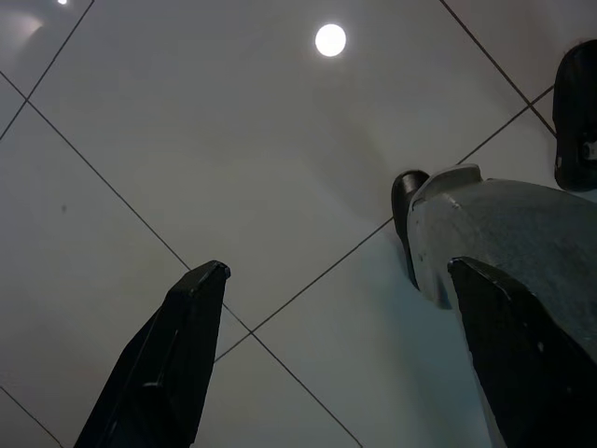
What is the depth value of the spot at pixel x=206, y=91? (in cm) Approximately 57.5 cm.
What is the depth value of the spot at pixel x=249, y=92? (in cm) Approximately 56.4 cm.
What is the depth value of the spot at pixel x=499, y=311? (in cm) Approximately 8.4 cm.
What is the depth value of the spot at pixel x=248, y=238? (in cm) Approximately 61.9 cm.
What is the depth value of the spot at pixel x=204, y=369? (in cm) Approximately 8.9 cm.
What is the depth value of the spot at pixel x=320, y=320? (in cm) Approximately 64.7 cm.
